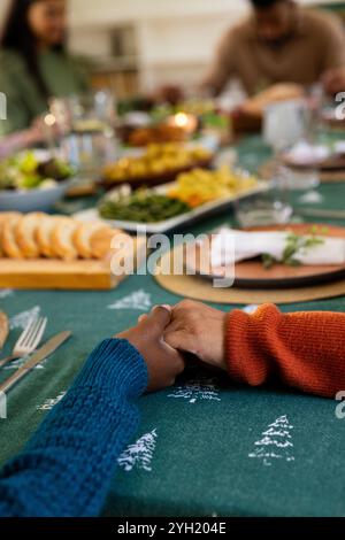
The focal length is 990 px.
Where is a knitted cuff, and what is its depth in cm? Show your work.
Pixel: (115, 369)
Opposite edges: (84, 367), (147, 373)
Size in the image = √((147 − 84)² + (373 − 367)²) = 63 px
Actual size ≈ 7.8 cm
Distance from the camera = focal length × actual size ÷ size in the image = 990 × 7.8 ÷ 63 = 122.6 cm
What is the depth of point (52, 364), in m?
1.330
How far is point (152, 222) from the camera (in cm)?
176.9
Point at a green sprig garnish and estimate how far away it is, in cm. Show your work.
Pixel: (293, 249)
Opposite edges: (263, 265), (316, 236)
Size in the image = √((316 − 263)² + (265 − 236)²) = 60 px
Actual size ≈ 9.2 cm
Distance from the camera = focal length × actual size ÷ size in the image = 990 × 9.2 ÷ 60 = 151.8 cm
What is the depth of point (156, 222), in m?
1.768
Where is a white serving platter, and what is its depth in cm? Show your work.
Pixel: (179, 218)
Opposite edges: (74, 216), (267, 189)
Size in the image = √((267 − 74)² + (216 − 189)²) = 195 px
Actual size ≈ 35.7 cm
Distance from the camera = focal length × actual size ÷ size in the image = 990 × 35.7 ÷ 195 = 181.2 cm
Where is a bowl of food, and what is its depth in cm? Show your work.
Pixel: (155, 166)
Opposite edges: (102, 178), (211, 152)
Size in the image = √((211 − 102)² + (178 − 152)²) = 112 px
Actual size ≈ 23.8 cm
Distance from the camera = focal length × actual size ÷ size in the image = 990 × 23.8 ÷ 112 = 210.4 cm
